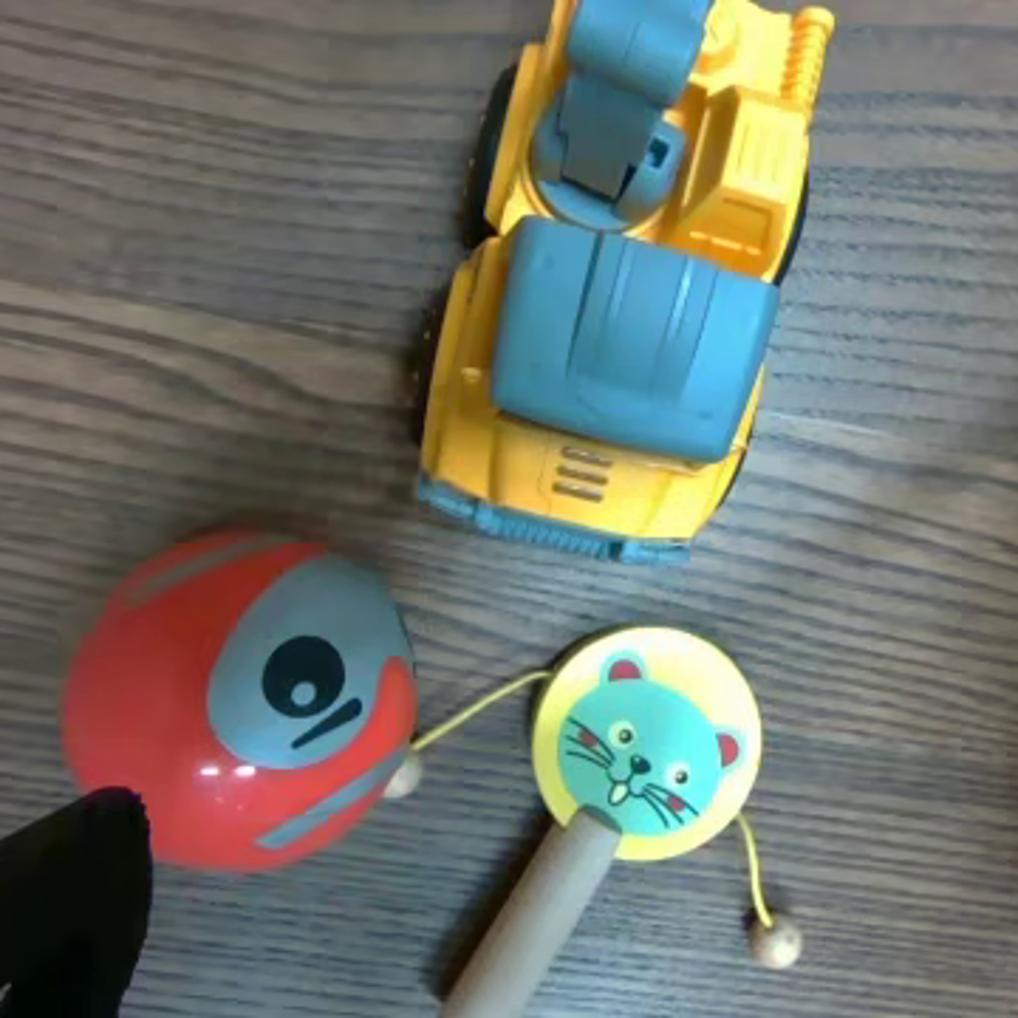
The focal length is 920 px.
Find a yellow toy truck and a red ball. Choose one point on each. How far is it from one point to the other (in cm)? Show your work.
Yellow toy truck: at (615, 142), depth ≈ 13.5 cm
Red ball: at (238, 691), depth ≈ 13.9 cm
Difference across the image ≈ 10.0 cm
Depth difference = 13.9 - 13.5 = 0.4 cm
Straight-line distance = sqrt(difference across the image^2 + depth difference^2) = sqrt(10.0^2 + 0.4^2) = 10.0 cm
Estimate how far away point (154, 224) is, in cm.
18.8
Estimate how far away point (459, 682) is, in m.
0.20
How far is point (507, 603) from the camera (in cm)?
20.2
